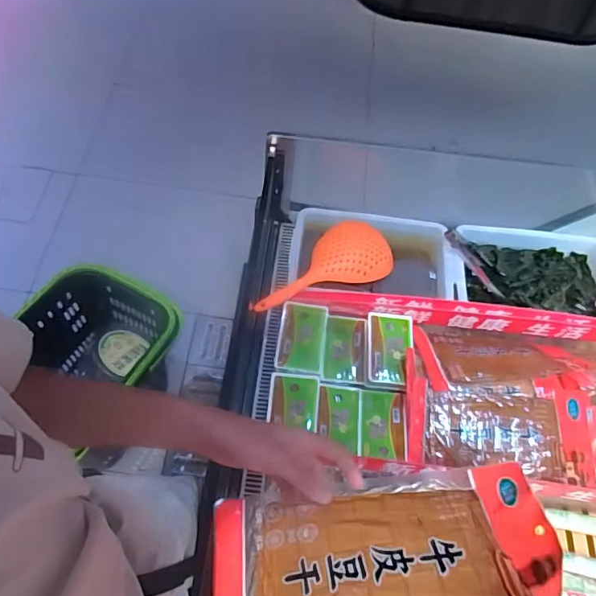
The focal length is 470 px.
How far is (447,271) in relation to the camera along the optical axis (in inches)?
40.94

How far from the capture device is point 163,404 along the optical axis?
1.458ft

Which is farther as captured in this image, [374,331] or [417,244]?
[417,244]

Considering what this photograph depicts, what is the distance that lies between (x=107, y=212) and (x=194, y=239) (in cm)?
39.3

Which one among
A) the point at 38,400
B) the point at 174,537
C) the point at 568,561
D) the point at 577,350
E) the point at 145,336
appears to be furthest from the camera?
the point at 145,336

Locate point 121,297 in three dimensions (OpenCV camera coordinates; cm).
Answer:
(-49.3, 0.9, 131.0)

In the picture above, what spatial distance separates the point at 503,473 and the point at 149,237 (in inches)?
78.66

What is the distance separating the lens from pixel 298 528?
42.3 centimetres

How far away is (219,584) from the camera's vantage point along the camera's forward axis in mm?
418

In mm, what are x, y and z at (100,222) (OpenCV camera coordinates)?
(-884, -315, 2150)

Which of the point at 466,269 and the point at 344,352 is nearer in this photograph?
the point at 344,352

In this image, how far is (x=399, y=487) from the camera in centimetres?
45.1

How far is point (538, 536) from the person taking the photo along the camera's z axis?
0.36m

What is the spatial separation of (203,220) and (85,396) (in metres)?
1.80

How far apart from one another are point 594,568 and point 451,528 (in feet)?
1.95

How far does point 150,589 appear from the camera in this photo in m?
0.42

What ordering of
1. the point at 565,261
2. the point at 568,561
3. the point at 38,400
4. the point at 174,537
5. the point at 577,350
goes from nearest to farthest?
the point at 38,400
the point at 174,537
the point at 568,561
the point at 577,350
the point at 565,261

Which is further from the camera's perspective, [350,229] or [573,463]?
[350,229]

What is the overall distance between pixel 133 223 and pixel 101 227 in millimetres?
146

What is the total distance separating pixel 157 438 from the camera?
0.43 m

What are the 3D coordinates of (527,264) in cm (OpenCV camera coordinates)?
(50.1, -6.2, 108.4)

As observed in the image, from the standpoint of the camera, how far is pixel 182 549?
1.770 feet

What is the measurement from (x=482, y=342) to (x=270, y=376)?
0.45 metres
